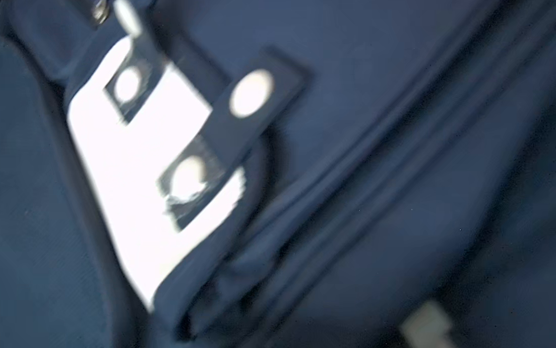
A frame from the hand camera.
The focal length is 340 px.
**Depth reading at the spot at 369,119?
[1] 2 centimeters
[2] 8 centimeters
[3] 4 centimeters
[4] 1 centimeter**
[2]

**How far is the spot at 279,237 from the spot at 233,65?
[1] 5 centimeters
[2] 2 centimeters**
[1]

**Distance of the spot at 120,25 from camera < 7.4 centimeters?
[1] No
[2] Yes**
[1]

**Can you measure the spot at 512,164 to the spot at 369,119?
[1] 5 centimeters
[2] 3 centimeters**
[2]

**At what distance from the camera does the spot at 512,164 appear?
[1] 17 centimeters
[2] 8 centimeters
[3] 35 centimeters**
[2]

**Estimate how far the spot at 120,25 lies from the spot at 48,341 in the physical scene.
[1] 12 centimeters
[2] 6 centimeters**
[1]

**Report the depth value at the spot at 48,341.
[1] 12 centimeters
[2] 7 centimeters**
[1]

